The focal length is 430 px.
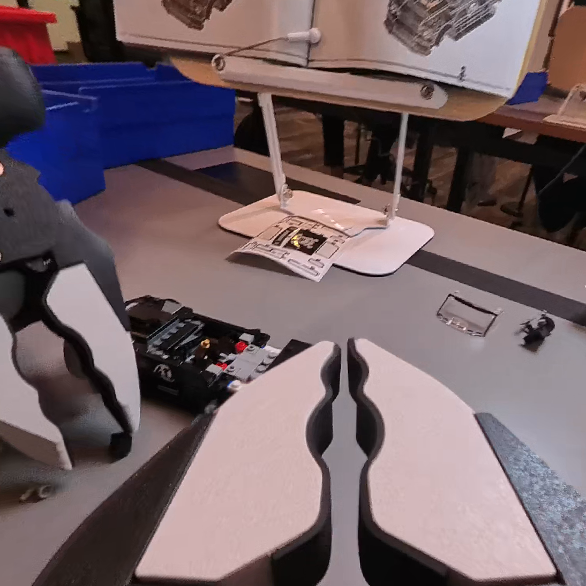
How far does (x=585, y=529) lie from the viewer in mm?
59

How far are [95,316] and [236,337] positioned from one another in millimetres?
91

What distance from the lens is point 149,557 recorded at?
6.3 centimetres

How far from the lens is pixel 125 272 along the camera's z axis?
1.429 feet

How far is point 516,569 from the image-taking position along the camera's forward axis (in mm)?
54

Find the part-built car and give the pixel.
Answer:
[194, 359]

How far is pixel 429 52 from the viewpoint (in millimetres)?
378

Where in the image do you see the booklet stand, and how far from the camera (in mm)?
(390, 246), 497 mm

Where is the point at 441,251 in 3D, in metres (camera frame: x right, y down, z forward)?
(0.175, -0.044, 0.499)

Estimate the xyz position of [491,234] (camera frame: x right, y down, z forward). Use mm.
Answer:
(257, -70, 547)

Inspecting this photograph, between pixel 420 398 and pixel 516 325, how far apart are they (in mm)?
321

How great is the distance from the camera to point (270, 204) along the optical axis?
0.60 m

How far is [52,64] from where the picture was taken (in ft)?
2.67

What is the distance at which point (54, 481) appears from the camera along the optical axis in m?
0.23
